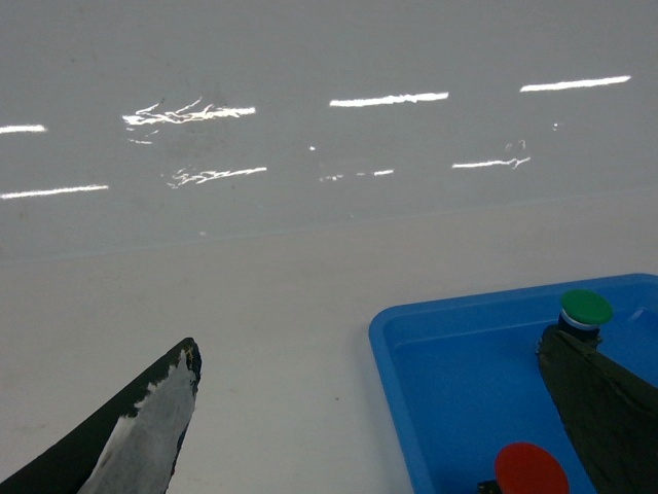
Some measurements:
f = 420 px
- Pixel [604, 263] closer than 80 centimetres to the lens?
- yes
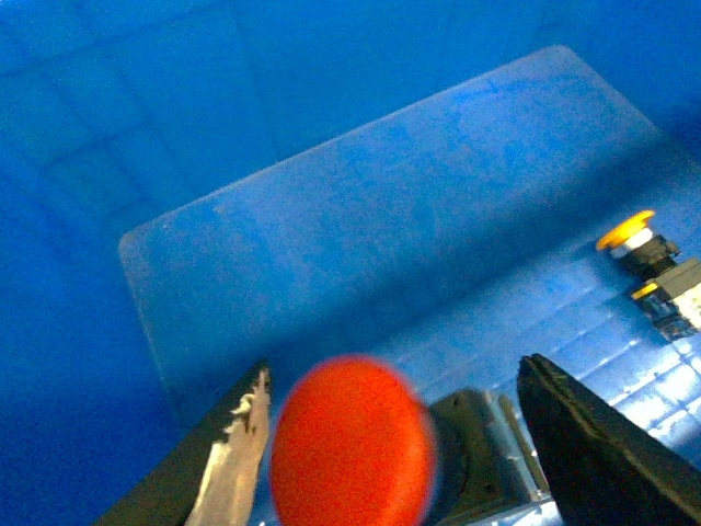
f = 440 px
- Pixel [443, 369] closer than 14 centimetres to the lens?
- no
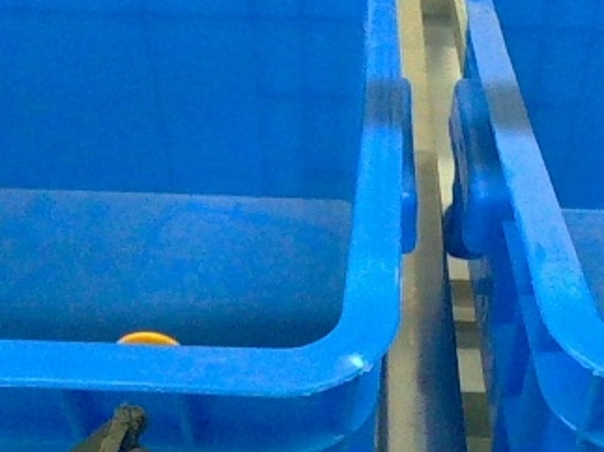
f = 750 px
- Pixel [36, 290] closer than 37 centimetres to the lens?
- no
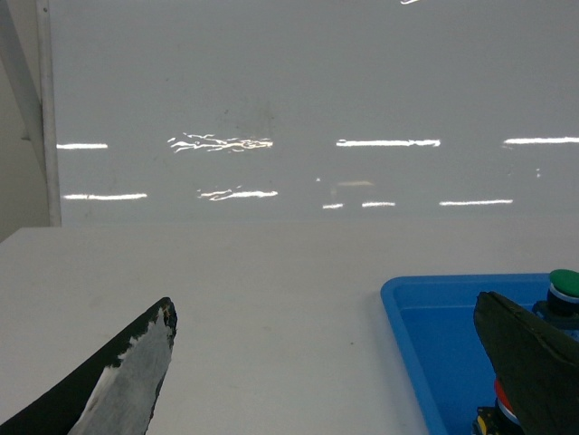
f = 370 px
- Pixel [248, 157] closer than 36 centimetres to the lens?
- no
